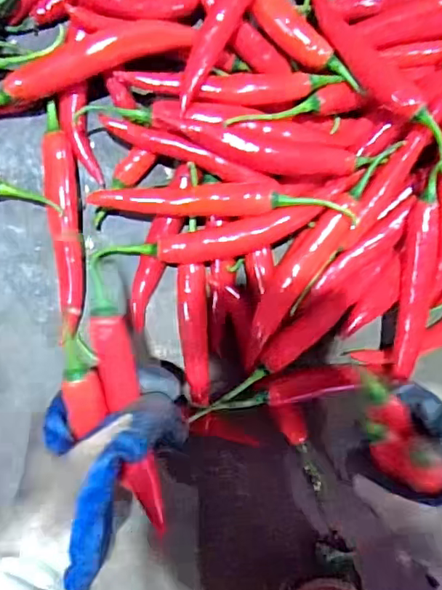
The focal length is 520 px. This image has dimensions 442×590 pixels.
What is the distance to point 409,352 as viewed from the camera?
1.219ft

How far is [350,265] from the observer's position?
37.5 centimetres

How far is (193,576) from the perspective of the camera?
39.4 centimetres

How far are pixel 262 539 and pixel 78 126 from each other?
1.109 feet

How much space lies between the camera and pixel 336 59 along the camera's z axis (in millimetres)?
351

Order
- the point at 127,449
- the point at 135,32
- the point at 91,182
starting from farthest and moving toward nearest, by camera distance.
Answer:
the point at 91,182 → the point at 135,32 → the point at 127,449

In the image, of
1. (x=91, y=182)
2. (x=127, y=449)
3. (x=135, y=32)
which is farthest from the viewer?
(x=91, y=182)

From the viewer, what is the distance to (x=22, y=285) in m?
0.37

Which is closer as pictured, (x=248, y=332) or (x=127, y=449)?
(x=127, y=449)

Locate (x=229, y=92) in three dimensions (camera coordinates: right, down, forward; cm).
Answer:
(0.6, -13.8, 35.4)

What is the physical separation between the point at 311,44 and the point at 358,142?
0.241 ft

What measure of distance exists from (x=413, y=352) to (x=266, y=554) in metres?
0.19

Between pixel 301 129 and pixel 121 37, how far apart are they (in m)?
0.14

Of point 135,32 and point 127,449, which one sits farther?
point 135,32

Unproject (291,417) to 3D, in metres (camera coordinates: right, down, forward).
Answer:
(0.052, 0.091, 0.388)

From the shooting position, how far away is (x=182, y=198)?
36.7 centimetres

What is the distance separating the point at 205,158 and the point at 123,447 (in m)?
0.20

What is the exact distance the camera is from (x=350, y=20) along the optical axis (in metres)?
0.36

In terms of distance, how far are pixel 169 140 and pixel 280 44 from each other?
104 millimetres

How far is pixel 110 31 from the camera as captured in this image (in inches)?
13.28

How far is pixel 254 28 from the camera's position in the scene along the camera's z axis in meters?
0.36

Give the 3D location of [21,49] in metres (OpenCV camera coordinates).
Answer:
(-0.140, -0.173, 0.362)

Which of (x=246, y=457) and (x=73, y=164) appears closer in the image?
(x=73, y=164)
